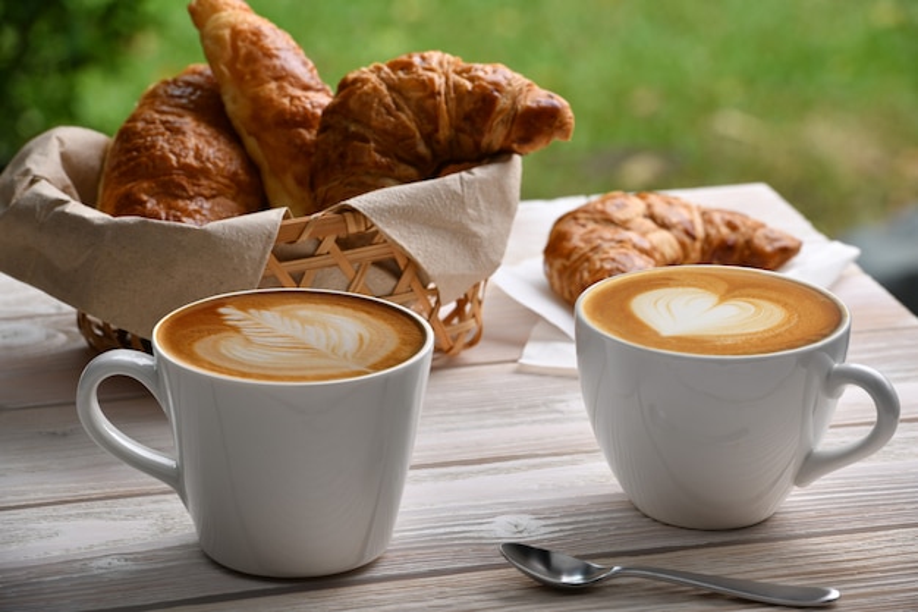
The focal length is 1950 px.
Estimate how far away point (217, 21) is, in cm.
94.1
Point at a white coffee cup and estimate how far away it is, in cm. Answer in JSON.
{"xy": [285, 427], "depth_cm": 64.5}
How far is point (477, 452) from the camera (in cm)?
77.2
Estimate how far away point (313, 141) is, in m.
0.911
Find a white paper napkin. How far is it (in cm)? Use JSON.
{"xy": [560, 316], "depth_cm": 90.7}
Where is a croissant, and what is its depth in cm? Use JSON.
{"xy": [427, 122], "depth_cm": 86.8}
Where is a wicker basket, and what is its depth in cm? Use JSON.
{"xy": [349, 272], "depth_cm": 81.9}
